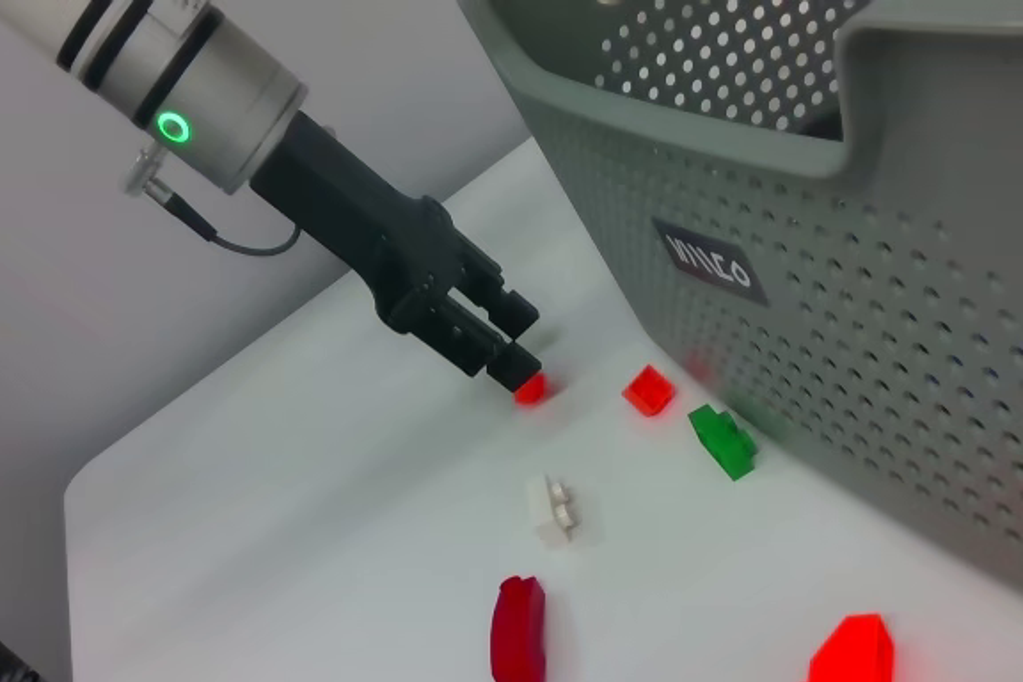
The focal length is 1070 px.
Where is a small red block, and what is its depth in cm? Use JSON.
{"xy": [650, 391], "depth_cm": 46.5}
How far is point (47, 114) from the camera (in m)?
0.70
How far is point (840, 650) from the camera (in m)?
0.31
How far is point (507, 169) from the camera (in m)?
0.76
